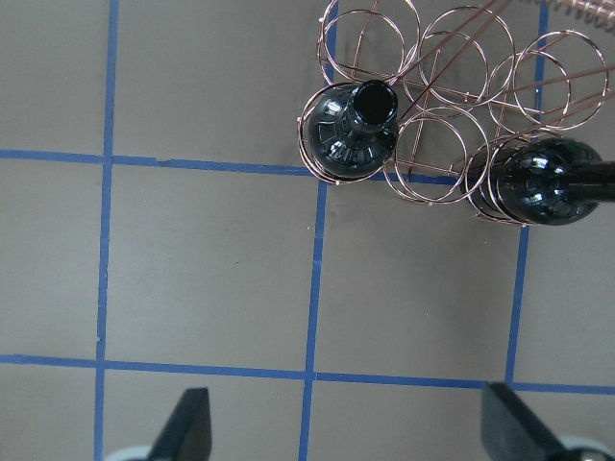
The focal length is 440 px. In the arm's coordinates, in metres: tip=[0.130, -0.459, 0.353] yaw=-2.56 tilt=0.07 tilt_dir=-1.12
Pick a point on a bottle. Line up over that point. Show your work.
Bottle: at (356, 110)
Spot straight below the gripper: (318, 273)
Error right in the image ≈ 0.016 m
Error up in the image ≈ 0.123 m
Image right, in the arm's axes = (cos(yaw), sin(yaw)) = (cos(-2.56), sin(-2.56)) = (-0.836, -0.549)
Image up, in the arm's axes = (-sin(yaw), cos(yaw)) = (0.549, -0.836)
Move = error right × image right + error up × image up = 0.016 × (-0.836, -0.549) + 0.123 × (0.549, -0.836) = (0.054, -0.112) m
New position = tip + move = (0.130, -0.459) + (0.054, -0.112) = (0.184, -0.571) m
Distance to move = √(0.054² + (-0.112)²) = 0.124 m
Lined up before moving (within 0.02 m)? 0.124 ≥ 0.02, so no
